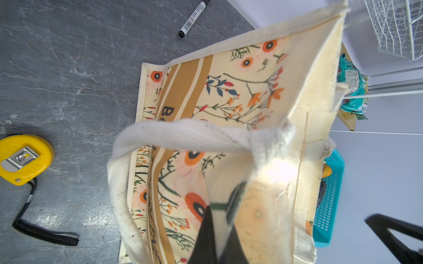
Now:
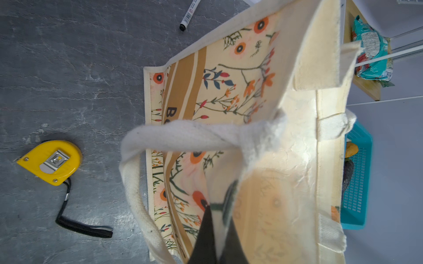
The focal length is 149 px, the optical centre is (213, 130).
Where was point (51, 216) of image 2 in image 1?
[8, 218]
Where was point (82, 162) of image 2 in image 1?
[53, 161]
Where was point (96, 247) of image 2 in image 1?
[57, 255]
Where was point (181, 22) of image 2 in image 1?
[181, 28]
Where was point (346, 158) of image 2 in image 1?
[321, 179]
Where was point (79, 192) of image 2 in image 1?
[45, 193]
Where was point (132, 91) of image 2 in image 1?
[120, 91]
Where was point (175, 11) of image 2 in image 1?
[175, 17]
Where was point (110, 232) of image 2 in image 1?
[76, 239]
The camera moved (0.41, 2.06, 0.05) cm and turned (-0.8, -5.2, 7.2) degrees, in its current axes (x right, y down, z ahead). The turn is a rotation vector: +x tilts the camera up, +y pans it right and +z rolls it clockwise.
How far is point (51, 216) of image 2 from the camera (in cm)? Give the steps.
In image 1: (8, 218)
Lens distortion: small, but non-square pixels can throw off triangulation
Estimated depth ≈ 23.6 cm
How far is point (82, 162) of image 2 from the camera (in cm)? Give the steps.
In image 1: (53, 161)
Lens distortion: small
Corrected for the turn = (53, 161) rotated by (0.8, 5.2, -7.2) degrees = (84, 174)
Parallax in y = 174 − 162 = 12 px
Pixels from centre = 174 − 130 = 44 px
Depth = (focal length × move down − pixels from centre × move ahead) ÷ parallax = (149 × 2.06 − 44 × 0.05) ÷ 12 = (306.94 − 2.2) ÷ 12 = 304.74 ÷ 12 = 25.4 cm
